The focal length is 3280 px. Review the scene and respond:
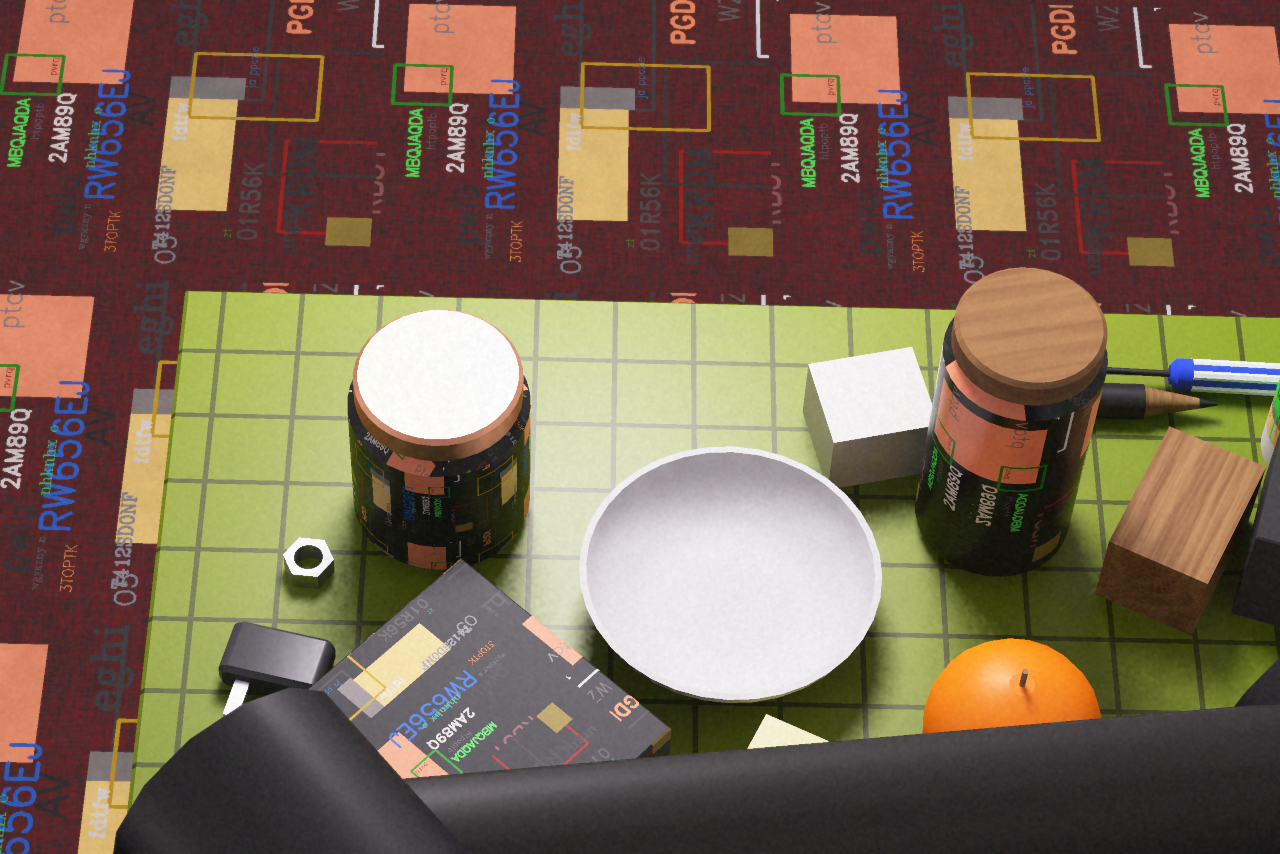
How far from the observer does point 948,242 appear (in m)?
2.51

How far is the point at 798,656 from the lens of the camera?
4.630 ft

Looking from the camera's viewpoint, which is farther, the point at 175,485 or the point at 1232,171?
the point at 1232,171

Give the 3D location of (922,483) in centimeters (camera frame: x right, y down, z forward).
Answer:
(12.3, 2.5, 143.4)

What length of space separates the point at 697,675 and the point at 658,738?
0.07m

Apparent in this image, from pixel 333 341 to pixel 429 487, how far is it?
0.15m

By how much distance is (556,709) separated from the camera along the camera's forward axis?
134.2 centimetres

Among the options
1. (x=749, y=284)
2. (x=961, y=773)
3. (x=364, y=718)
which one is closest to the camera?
(x=961, y=773)

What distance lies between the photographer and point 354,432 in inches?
54.63

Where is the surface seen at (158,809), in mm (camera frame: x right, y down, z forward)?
(-119, 94, 809)

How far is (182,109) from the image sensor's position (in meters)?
2.56

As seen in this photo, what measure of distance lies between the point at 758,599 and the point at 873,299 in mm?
1062

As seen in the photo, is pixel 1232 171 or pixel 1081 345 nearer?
pixel 1081 345

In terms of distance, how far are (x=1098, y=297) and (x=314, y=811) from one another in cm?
174.3

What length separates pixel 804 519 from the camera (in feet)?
4.74

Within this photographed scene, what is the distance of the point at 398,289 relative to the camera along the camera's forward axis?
246.3 cm

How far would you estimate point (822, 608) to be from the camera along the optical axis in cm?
142.6
